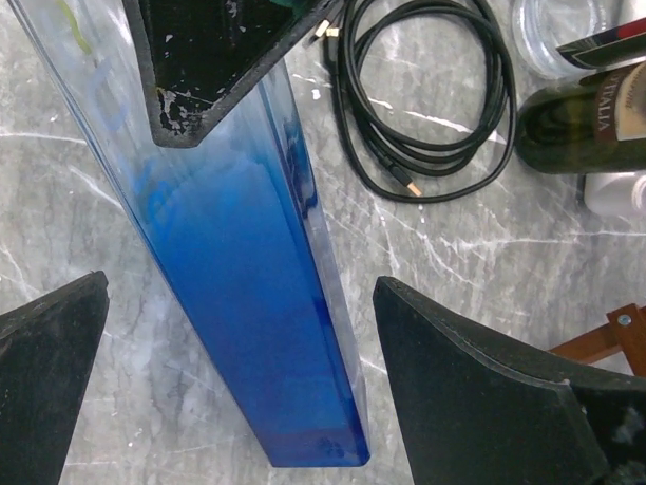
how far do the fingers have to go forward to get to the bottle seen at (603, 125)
17.2cm.

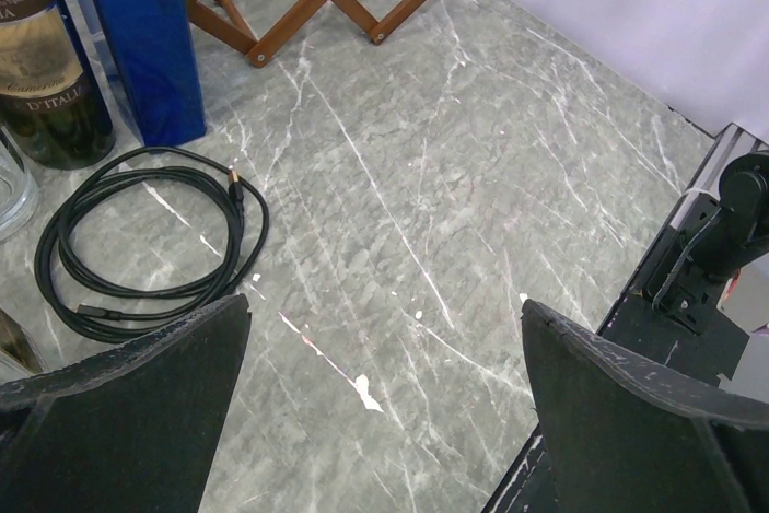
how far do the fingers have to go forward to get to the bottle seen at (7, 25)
21.3cm.

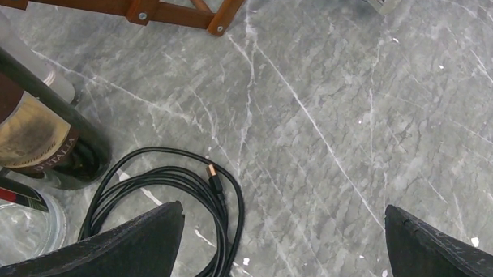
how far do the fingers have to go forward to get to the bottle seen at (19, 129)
10.0cm.

